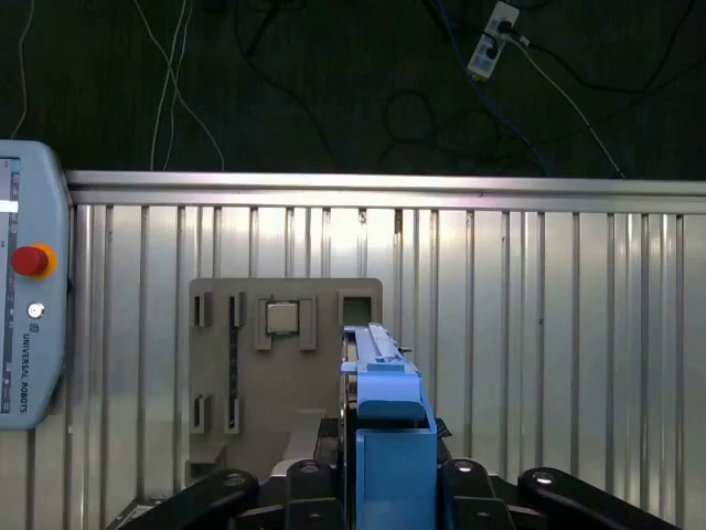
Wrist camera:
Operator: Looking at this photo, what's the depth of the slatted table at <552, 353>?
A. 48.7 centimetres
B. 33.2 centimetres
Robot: A
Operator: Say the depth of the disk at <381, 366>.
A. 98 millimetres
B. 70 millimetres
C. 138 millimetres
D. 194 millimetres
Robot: C
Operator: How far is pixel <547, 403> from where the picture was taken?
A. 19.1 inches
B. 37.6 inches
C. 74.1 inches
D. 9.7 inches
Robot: A
